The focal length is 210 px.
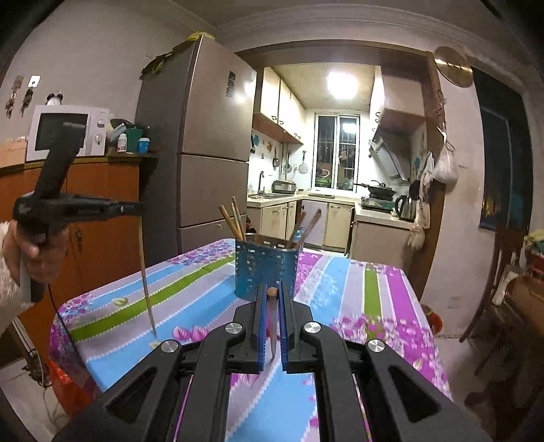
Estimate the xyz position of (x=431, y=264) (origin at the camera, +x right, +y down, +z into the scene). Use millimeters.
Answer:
(1065, 212, 1076)

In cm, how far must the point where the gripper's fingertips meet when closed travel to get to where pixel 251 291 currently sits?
34.4

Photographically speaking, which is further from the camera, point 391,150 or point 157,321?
point 391,150

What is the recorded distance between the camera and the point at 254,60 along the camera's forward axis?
4.504 ft

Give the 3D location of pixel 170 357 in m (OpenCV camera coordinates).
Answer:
(-0.036, 0.045, 0.059)

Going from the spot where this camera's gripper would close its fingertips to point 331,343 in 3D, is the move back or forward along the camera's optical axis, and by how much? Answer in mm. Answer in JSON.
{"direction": "back", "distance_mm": 61}

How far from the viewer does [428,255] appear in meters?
1.11

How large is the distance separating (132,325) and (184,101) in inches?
37.47

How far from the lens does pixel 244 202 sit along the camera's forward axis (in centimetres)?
137.8

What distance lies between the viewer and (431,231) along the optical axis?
1106 millimetres

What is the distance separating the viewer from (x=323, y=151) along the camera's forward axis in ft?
11.05

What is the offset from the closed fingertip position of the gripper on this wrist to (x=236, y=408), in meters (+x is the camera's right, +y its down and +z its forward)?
(-0.045, 0.188, 0.063)

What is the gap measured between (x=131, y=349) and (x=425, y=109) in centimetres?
201.5

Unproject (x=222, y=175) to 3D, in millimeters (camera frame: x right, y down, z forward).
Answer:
(-271, -317, 1123)

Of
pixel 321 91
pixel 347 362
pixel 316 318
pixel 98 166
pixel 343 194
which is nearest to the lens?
pixel 347 362

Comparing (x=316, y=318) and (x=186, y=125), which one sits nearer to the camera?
(x=316, y=318)

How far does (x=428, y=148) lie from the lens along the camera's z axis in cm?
111.4

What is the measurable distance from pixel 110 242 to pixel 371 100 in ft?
10.59

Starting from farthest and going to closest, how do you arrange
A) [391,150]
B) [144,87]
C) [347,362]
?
[391,150], [144,87], [347,362]

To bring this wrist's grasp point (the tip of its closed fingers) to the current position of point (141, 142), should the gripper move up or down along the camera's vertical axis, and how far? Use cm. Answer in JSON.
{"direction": "up", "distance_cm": 48.2}

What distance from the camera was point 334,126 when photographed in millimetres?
3178

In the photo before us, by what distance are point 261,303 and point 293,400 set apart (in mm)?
220

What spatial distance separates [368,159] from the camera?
304.1 centimetres

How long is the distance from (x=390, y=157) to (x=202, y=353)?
230.0 cm

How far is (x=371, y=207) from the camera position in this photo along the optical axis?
1.96m

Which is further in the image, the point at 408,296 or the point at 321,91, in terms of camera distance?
the point at 321,91

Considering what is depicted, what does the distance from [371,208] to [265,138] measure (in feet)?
5.88
